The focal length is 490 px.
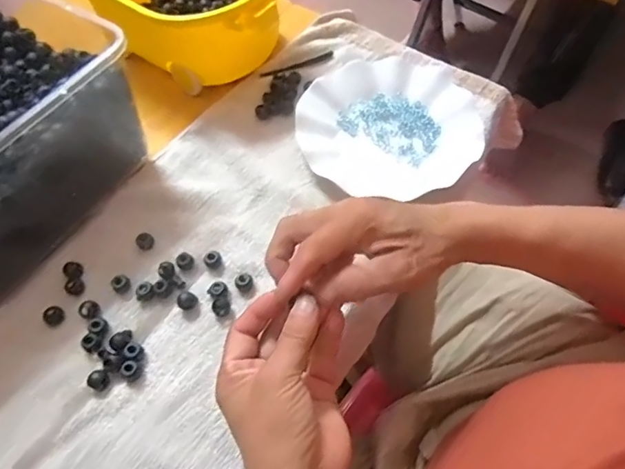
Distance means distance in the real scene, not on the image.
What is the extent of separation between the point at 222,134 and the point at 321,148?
110 mm

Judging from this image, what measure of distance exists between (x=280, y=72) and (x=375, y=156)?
163 millimetres

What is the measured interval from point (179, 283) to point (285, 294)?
0.133 metres

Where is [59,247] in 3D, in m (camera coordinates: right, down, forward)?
(-0.229, 0.012, 0.467)

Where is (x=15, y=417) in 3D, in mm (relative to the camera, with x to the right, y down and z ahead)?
(-227, 140, 396)

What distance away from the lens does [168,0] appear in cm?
63.2

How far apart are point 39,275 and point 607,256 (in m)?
0.472

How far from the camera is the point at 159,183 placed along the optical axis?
50.4 centimetres

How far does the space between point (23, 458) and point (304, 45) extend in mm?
487

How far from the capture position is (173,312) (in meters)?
0.430

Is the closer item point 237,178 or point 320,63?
point 237,178

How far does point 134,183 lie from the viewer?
50.4 centimetres

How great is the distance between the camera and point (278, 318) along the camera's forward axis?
0.359 metres

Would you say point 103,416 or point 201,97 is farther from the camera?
point 201,97

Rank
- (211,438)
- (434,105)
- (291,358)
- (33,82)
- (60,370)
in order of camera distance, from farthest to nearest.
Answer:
(434,105)
(33,82)
(60,370)
(211,438)
(291,358)

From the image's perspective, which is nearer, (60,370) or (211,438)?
(211,438)

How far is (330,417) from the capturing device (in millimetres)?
330

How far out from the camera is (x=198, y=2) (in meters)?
0.608

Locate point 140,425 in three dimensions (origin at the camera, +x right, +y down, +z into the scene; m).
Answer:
(-0.131, 0.146, 0.388)

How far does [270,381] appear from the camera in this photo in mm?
301

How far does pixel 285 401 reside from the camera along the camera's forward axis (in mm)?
294

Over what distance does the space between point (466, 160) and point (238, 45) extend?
0.253m

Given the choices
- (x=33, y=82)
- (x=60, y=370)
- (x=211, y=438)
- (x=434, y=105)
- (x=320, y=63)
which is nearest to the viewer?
(x=211, y=438)
